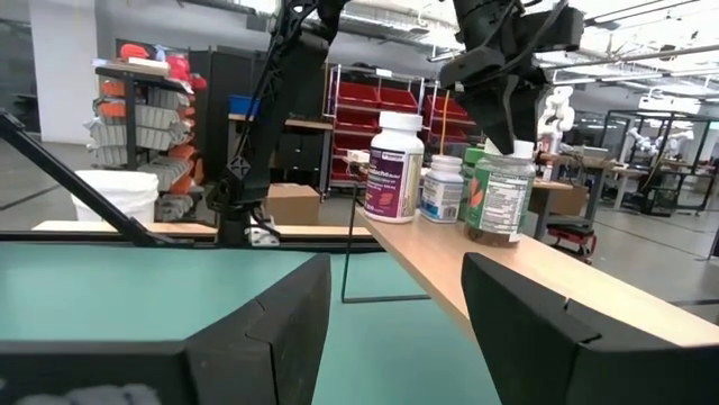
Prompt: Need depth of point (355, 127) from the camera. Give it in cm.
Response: Roughly 392.4 cm.

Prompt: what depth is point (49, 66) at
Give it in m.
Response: The depth is 4.183 m.

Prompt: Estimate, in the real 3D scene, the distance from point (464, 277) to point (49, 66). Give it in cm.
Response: Around 571.3 cm, point to point.

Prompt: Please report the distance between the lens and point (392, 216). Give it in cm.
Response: Roughly 43.6 cm.

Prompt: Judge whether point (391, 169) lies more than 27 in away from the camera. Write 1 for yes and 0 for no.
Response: 0

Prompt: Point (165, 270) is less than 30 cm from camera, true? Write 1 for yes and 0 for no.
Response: 0

